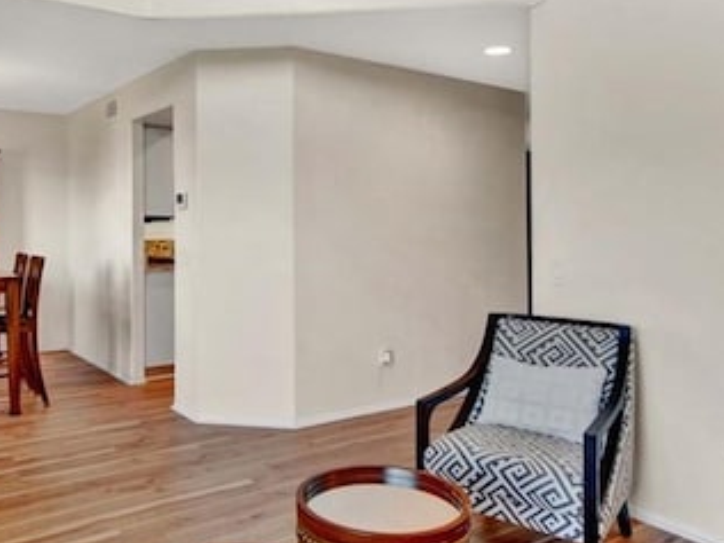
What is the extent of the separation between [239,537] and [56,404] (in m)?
2.44

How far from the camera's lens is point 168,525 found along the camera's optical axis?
2847mm

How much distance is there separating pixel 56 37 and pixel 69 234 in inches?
116

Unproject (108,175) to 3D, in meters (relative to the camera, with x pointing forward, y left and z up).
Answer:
(5.45, 2.17, 0.82)

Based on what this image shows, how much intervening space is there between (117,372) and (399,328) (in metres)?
2.38

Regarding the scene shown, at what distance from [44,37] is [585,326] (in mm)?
3400

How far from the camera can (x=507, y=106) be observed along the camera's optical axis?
5.46 meters

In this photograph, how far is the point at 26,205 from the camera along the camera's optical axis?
20.5 feet

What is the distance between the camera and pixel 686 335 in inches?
112

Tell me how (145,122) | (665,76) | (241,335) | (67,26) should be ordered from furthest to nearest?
1. (145,122)
2. (241,335)
3. (67,26)
4. (665,76)

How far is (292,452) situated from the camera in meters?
3.81

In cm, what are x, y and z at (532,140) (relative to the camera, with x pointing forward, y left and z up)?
(335, -83, 65)

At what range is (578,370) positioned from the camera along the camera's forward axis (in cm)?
289

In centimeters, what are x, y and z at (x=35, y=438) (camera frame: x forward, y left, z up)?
(385, 193, -98)

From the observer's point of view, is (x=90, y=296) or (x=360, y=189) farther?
(x=90, y=296)

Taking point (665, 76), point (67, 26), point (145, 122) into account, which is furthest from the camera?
point (145, 122)

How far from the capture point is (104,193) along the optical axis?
556cm

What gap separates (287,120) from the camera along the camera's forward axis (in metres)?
4.14

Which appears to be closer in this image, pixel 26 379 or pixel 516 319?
pixel 516 319

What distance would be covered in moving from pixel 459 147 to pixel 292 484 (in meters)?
2.88

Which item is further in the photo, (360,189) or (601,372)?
(360,189)

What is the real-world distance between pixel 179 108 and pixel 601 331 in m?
2.98

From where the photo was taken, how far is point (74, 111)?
20.1 ft
